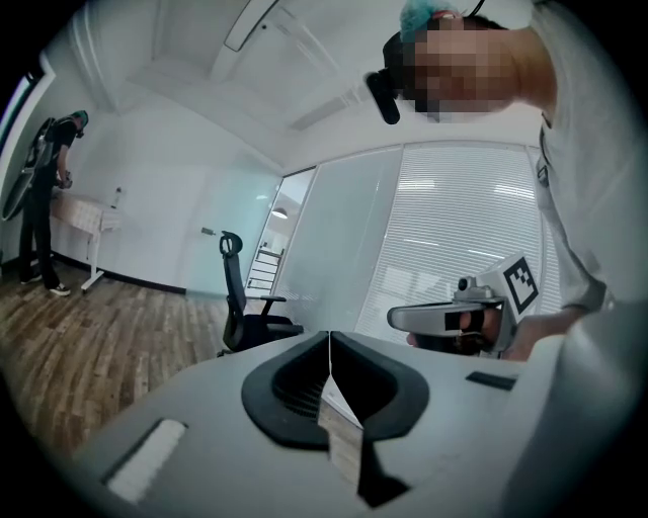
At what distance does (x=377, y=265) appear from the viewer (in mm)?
1111

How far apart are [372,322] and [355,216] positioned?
902mm

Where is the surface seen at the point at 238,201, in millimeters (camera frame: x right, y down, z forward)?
(-1356, -863, 2097)

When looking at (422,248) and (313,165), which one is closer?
(422,248)

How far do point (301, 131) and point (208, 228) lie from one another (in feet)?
8.363

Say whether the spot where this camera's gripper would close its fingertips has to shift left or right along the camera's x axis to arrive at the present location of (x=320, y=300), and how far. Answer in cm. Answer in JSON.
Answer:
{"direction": "left", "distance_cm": 6.2}

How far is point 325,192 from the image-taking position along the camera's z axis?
1679 mm

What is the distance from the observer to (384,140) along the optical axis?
1.308m

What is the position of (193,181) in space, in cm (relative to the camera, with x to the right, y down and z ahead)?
(-179.8, -103.5, 156.5)

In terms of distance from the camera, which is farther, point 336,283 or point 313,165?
point 313,165

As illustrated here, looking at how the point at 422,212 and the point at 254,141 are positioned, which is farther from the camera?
the point at 254,141

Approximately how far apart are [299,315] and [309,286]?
0.311 m

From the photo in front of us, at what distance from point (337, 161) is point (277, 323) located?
191.8 centimetres

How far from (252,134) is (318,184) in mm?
1588

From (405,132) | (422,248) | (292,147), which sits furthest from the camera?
(292,147)

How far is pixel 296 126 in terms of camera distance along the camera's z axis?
2.449 metres

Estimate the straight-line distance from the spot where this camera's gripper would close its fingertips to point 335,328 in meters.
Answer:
1.207

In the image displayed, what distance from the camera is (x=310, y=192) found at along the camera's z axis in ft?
6.086

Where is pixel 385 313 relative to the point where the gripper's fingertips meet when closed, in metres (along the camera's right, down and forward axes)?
(0.398, 0.331, 0.877)

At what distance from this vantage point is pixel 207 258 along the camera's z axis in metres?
1.922

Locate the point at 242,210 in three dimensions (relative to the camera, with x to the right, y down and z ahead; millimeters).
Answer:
(-1314, -734, 2172)

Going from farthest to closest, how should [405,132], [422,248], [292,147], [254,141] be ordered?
[292,147] > [254,141] > [405,132] > [422,248]

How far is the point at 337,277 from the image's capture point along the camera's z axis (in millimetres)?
1303

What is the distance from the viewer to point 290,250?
5.934 feet

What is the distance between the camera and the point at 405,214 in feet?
3.473

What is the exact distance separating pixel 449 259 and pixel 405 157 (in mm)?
980

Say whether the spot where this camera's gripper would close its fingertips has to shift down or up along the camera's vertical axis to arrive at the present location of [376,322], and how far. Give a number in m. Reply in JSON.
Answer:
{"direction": "down", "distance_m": 0.405}
